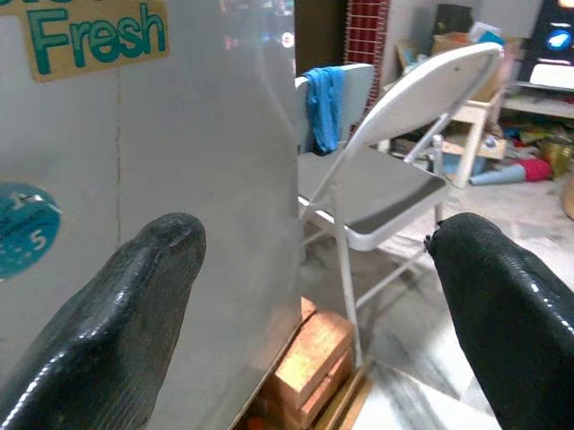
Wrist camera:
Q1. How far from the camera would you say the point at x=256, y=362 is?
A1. 642 mm.

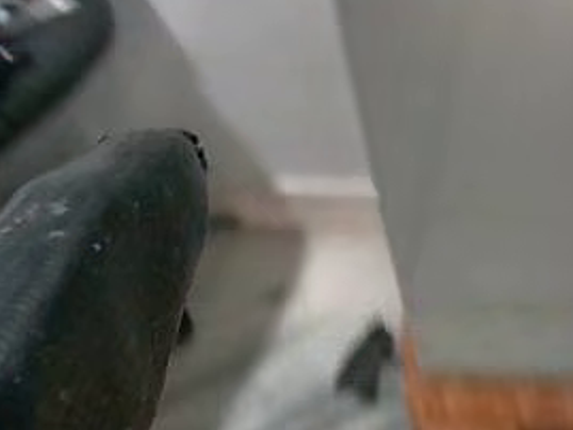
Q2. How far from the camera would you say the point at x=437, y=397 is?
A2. 934 mm.

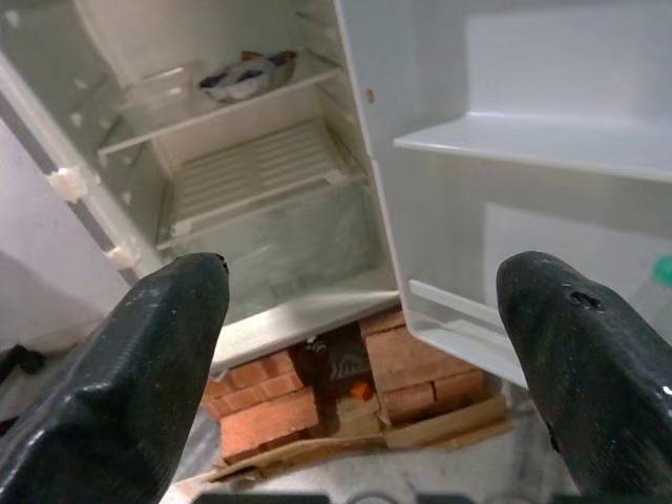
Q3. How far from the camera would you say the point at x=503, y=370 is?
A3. 568 mm.

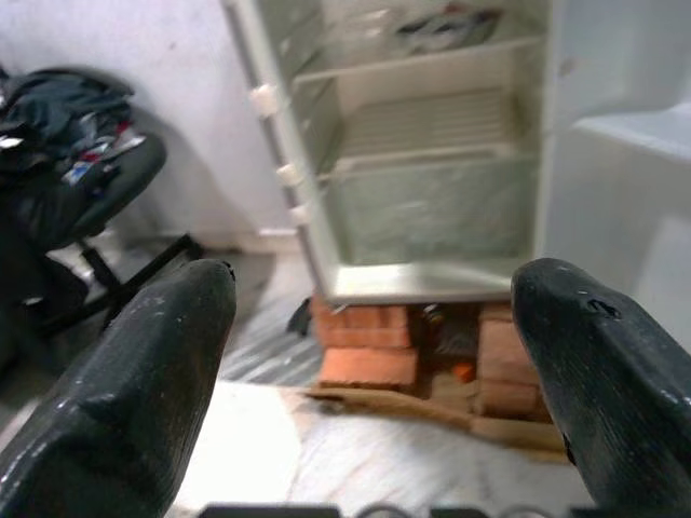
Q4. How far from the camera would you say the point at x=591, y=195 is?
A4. 498 mm.

